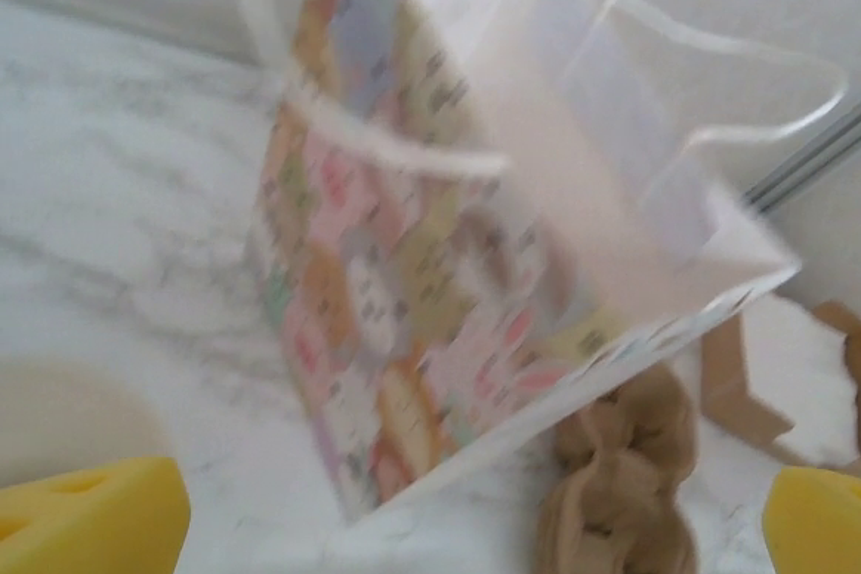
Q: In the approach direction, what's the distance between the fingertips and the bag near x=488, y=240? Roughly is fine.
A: The bag near x=488, y=240 is 11cm ahead.
